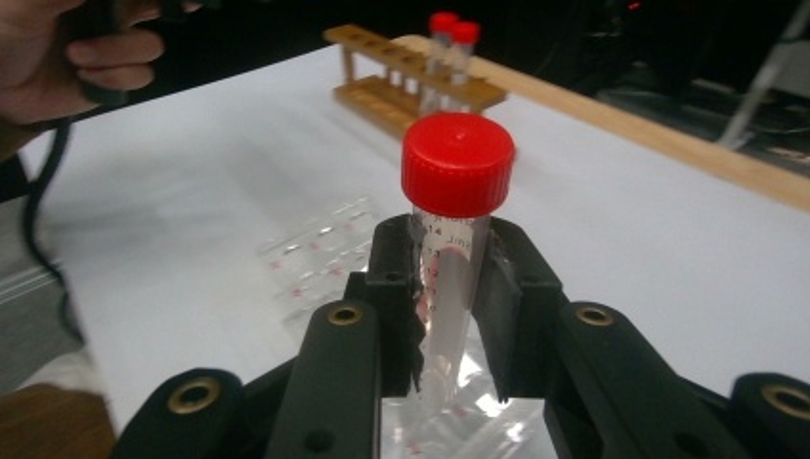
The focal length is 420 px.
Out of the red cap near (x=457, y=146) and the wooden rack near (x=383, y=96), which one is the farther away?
The wooden rack.
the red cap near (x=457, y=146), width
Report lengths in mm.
Approx. 16mm.
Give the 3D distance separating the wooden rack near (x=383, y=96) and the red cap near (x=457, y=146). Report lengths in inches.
Approx. 18.3in.
